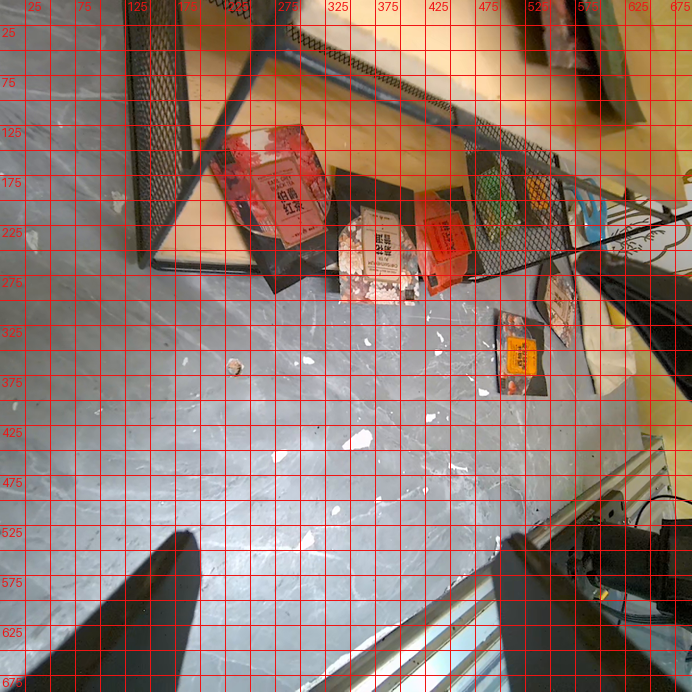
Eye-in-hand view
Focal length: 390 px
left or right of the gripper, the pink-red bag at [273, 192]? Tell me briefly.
left
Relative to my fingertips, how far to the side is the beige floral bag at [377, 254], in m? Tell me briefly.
It's 0.027 meters to the right.
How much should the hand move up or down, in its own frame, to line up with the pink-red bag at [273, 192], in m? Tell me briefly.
0.054 meters up.
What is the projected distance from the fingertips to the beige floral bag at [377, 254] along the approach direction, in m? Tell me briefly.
Approximately 0.216 meters.
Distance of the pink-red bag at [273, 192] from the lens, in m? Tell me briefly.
Roughly 0.238 meters.
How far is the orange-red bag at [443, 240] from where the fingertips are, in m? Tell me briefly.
roughly 0.280 meters
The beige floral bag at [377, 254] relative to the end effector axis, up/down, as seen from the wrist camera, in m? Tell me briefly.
Move 0.010 meters up.
